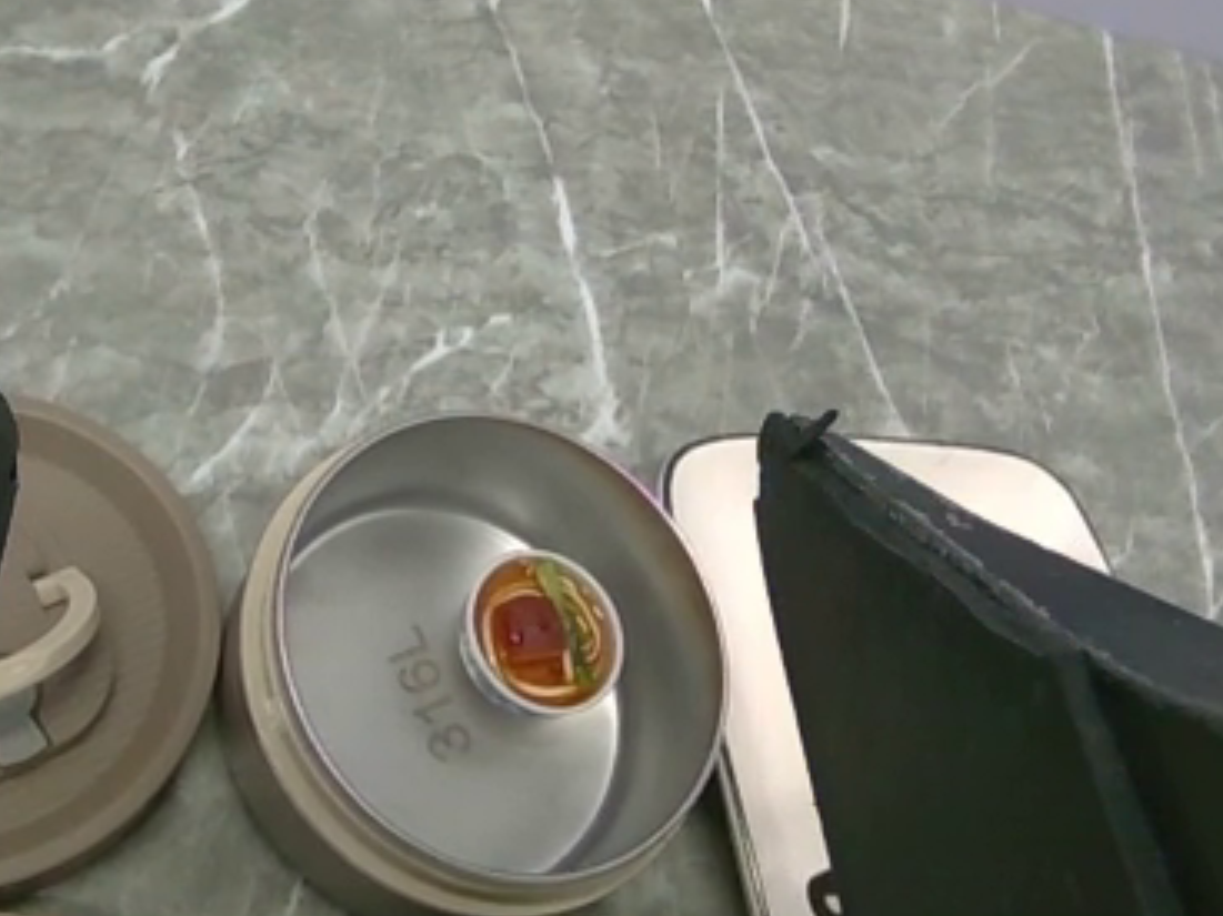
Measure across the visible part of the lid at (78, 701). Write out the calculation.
Real size ~ 10.0 cm
Edges: (41, 879), (131, 449)
Apparent size = sqrt((131 - 41)**2 + (879 - 449)**2) = 439 px
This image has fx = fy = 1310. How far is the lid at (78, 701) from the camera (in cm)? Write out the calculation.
Distance from the camera = focal length * real size / apparent size = 1310 * 10.0 / 439 = 29.8 cm
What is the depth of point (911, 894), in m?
0.100
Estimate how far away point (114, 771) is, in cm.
28.7
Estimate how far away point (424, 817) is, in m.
0.310
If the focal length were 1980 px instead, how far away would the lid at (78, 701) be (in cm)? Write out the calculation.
Distance from the camera = focal length * real size / apparent size = 1980 * 10.0 / 439 = 45.1 cm
